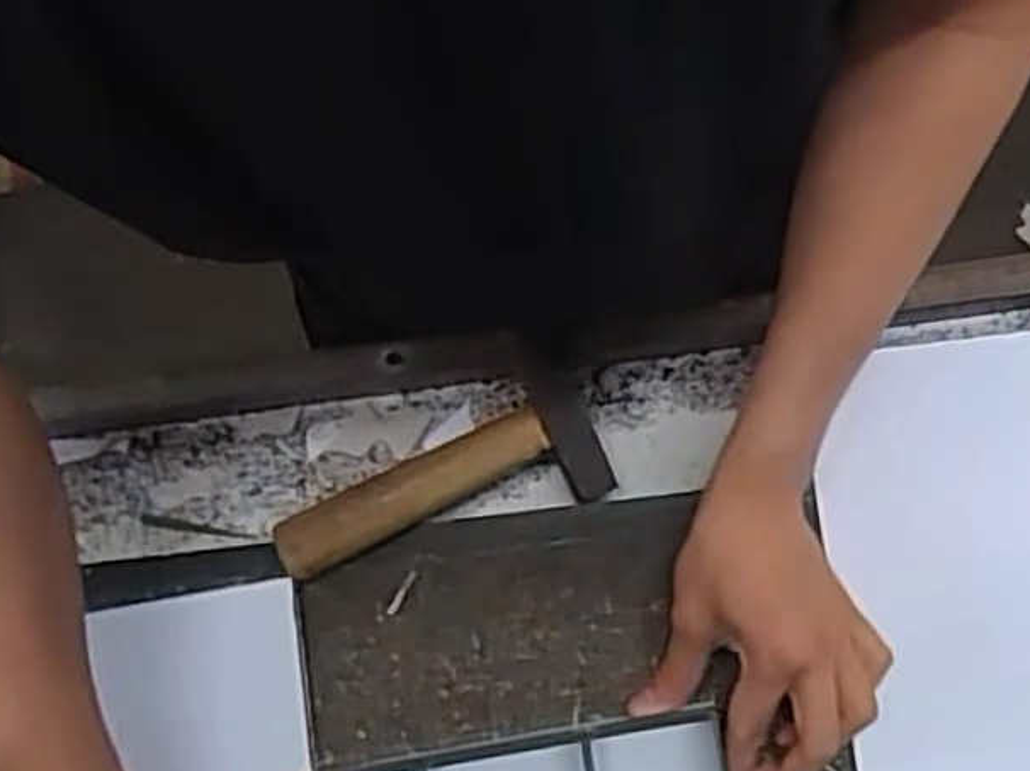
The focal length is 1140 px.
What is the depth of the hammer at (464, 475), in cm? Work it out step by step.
Edges: (272, 530), (600, 440)
Physical size across the line of sight ≈ 17.8 cm
Size in the image = √((600 - 272)² + (530 - 440)²) = 340 px
Distance from the camera = focal length · physical size / size in the image = 1140 · 17.8 / 340 = 59.7 cm
